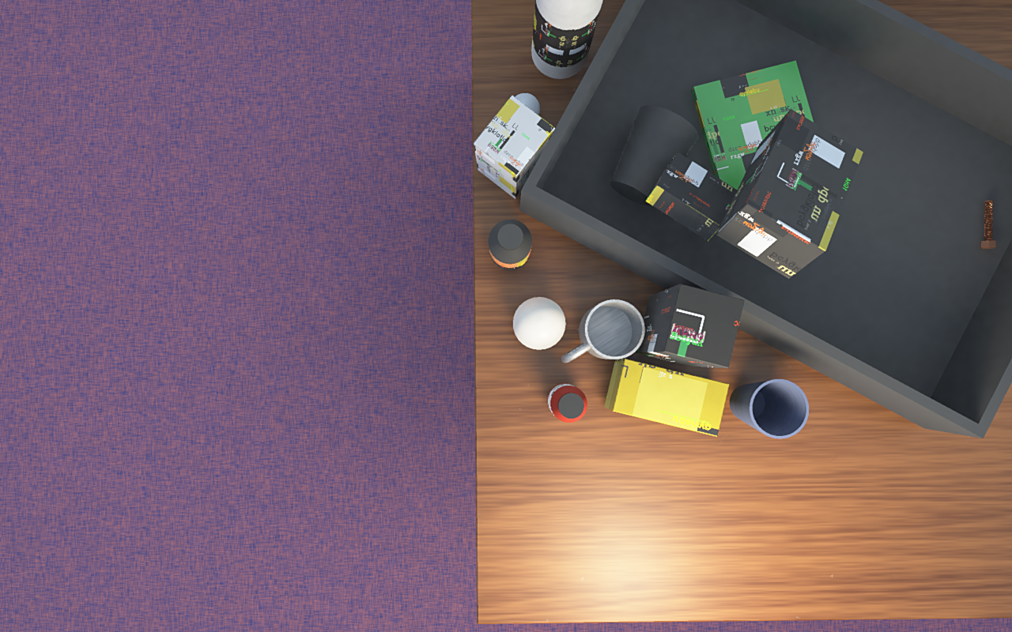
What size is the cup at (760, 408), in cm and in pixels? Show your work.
True size ≈ 9.3 cm
Opposite edges: (730, 408), (808, 408)
Size in pixels = 808 - 730 = 78 px
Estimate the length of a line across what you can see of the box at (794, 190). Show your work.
True size ≈ 17.1 cm
Opposite edges: (761, 262), (824, 129)
Size in pixels = √((824 - 761)² + (262 - 129)²) = 147 px
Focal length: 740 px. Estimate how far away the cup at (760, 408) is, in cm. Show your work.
Distance = focal length · true size / size in pixels = 740 · 9.3 / 78 = 88.2 cm
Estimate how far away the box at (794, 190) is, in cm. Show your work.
Distance = focal length · true size / size in pixels = 740 · 17.1 / 147 = 86.1 cm
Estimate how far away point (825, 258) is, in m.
0.975
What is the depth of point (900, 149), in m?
0.983
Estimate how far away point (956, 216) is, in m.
0.978
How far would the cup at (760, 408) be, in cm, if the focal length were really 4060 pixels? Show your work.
Distance = focal length · true size / size in pixels = 4060 · 9.3 / 78 = 484.1 cm
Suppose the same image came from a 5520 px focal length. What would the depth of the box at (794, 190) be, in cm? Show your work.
Distance = focal length · true size / size in pixels = 5520 · 17.1 / 147 = 642.1 cm
